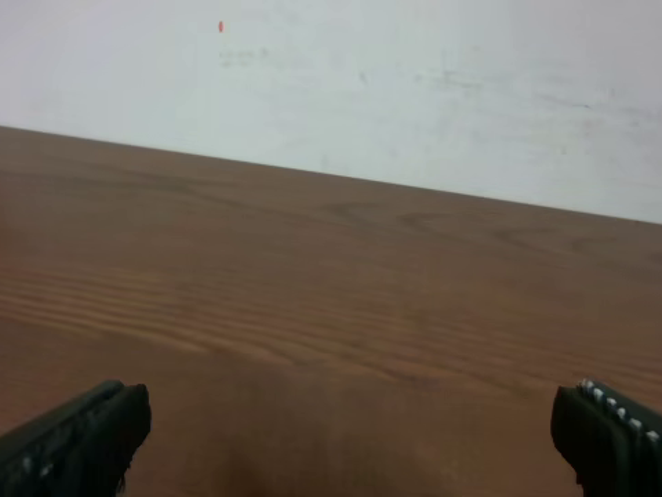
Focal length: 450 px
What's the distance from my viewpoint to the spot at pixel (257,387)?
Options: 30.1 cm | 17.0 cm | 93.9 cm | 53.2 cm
30.1 cm
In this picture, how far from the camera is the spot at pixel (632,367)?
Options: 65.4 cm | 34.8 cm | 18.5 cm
34.8 cm
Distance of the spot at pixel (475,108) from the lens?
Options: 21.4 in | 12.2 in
21.4 in
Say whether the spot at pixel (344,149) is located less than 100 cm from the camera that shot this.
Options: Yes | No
Yes
